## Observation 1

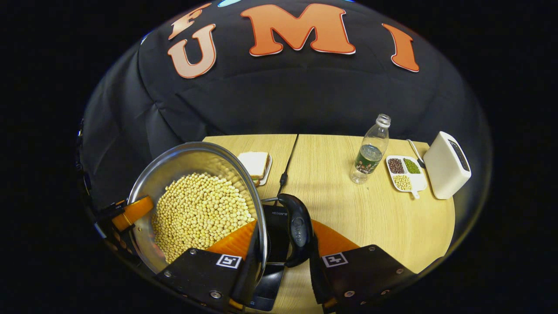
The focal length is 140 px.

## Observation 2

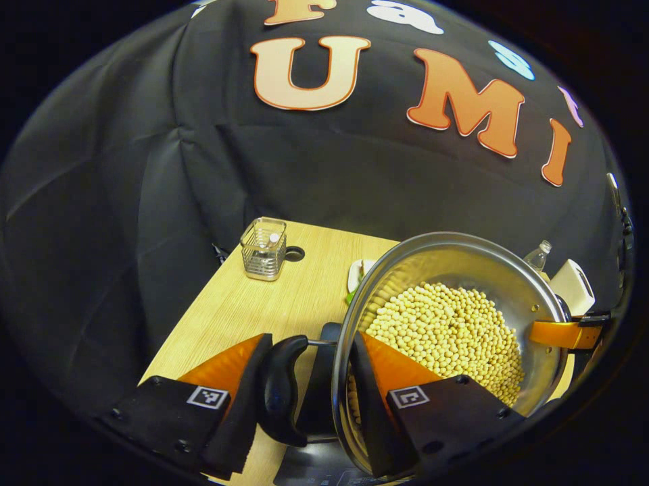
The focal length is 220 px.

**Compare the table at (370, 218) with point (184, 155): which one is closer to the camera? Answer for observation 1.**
Going with point (184, 155).

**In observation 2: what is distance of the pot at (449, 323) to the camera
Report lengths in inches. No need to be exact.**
I'd estimate 7 in.

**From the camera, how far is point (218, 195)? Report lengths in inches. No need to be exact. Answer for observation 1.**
That's 7 in.

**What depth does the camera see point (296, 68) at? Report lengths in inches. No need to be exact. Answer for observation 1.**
Somewhere near 15 in.

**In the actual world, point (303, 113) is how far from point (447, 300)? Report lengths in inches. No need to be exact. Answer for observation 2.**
Looks like 20 in.

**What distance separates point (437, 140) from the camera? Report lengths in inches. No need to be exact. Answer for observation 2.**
It's roughly 17 in from the lens.

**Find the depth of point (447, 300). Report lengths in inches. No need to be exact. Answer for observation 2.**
It's about 8 in away.

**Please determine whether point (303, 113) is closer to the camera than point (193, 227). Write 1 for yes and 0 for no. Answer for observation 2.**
1

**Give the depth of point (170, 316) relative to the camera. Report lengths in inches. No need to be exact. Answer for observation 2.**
About 24 in from the camera.

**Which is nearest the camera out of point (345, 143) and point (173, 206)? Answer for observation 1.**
Pretty sure it's point (173, 206).

